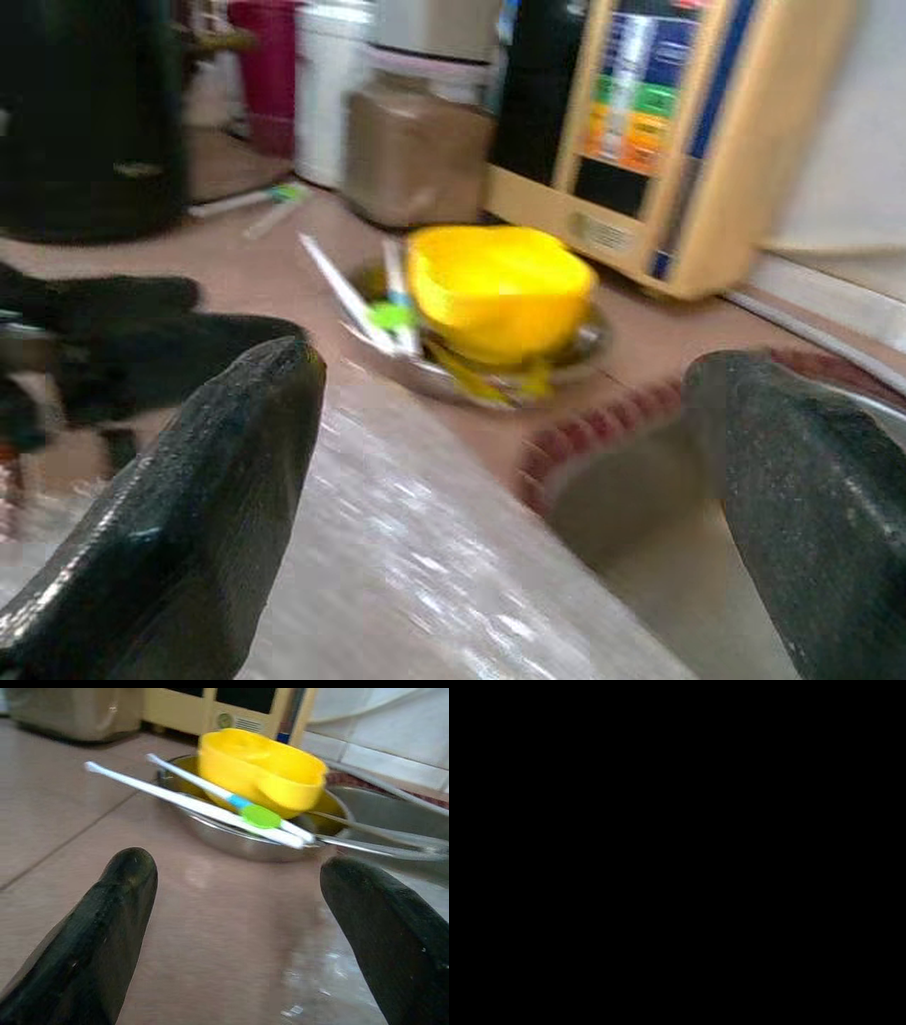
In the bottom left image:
Q: What depth would a depth sensor at the camera report for the shallow metal dish at (209, 831)?
1) 4.1 inches
2) 7.4 inches
3) 2.2 inches
4) 13.4 inches
A: 2) 7.4 inches
Q: What's the depth of the surface at (159, 932) in this frame?
1) 5.4 inches
2) 10.2 inches
A: 1) 5.4 inches
Q: farther from camera: the surface at (71, 842) or the surface at (418, 712)?
1) the surface at (418, 712)
2) the surface at (71, 842)
A: 1) the surface at (418, 712)
Q: If I'm looking through this camera, how far away is the surface at (245, 961)?
1) 5.2 inches
2) 8.0 inches
A: 1) 5.2 inches
